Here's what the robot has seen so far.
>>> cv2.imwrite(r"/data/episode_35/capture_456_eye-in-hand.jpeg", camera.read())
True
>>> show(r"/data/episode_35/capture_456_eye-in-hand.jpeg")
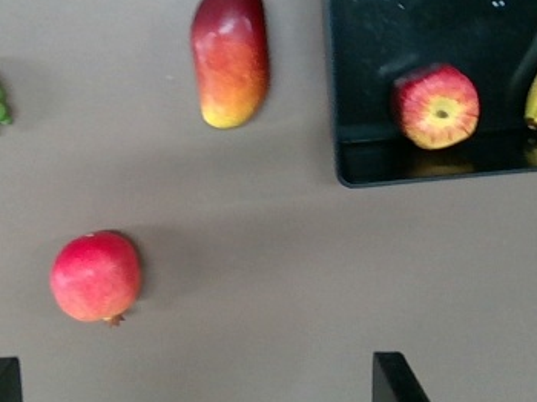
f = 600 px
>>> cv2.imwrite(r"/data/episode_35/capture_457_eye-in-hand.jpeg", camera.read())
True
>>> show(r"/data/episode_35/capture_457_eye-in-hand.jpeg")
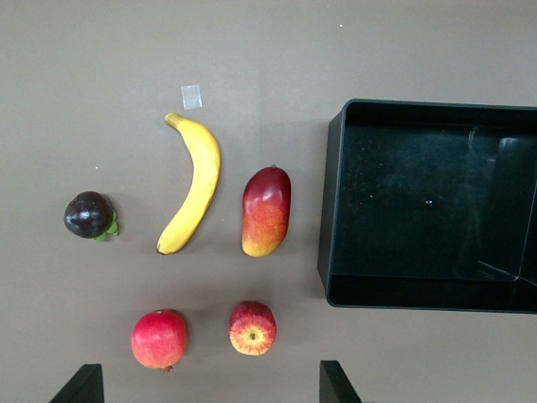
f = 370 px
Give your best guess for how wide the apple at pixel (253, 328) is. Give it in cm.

6.4

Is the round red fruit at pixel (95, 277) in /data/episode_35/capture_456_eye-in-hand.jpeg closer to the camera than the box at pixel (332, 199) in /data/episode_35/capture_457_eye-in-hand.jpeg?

nope

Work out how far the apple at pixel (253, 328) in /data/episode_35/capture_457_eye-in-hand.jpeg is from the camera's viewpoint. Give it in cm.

48.6

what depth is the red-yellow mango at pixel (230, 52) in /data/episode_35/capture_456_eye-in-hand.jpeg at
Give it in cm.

46.8

